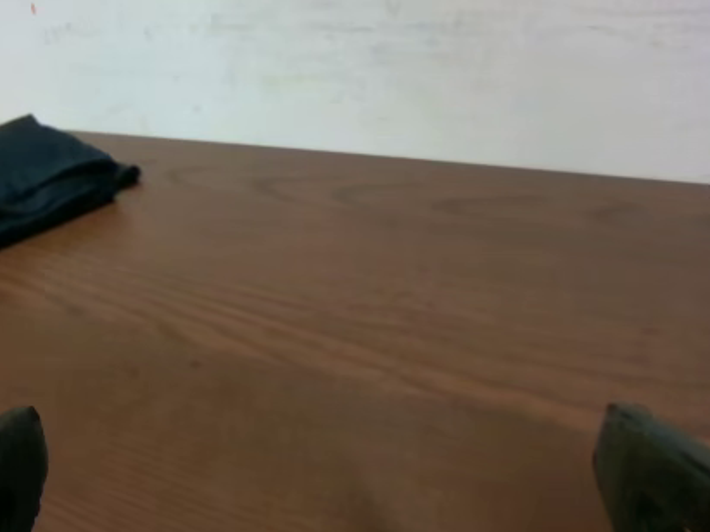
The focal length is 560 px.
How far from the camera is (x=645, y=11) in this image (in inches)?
19.49

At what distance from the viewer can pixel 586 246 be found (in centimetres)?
46.9

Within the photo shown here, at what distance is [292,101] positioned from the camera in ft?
2.10

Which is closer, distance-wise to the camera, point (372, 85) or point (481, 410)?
point (481, 410)

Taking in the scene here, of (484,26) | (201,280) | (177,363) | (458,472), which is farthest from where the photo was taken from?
(484,26)

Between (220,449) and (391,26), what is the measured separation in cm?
44.6

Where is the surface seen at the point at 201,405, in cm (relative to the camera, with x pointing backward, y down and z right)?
(-32.9, 8.2, -9.1)

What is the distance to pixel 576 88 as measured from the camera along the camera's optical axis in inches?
21.41

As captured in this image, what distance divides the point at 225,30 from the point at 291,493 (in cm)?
52.6

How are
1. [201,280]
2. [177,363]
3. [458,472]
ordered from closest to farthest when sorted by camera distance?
[458,472]
[177,363]
[201,280]

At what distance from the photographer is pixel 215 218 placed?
1.731 feet

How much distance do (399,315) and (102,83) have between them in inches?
21.83

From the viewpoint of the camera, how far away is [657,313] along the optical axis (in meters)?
0.39

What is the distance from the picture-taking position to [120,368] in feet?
1.17

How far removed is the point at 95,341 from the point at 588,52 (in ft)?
1.61

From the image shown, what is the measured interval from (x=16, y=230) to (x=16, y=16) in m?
0.39

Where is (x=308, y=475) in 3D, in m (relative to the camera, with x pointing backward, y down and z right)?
(-0.289, 0.107, -0.024)

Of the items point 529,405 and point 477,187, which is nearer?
point 529,405

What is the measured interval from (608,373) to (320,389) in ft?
0.56

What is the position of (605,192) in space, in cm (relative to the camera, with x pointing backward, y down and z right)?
(-54.6, -7.0, 23.7)

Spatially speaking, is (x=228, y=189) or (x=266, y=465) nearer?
(x=266, y=465)

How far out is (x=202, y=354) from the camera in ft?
1.20

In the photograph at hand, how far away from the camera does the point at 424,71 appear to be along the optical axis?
0.58m
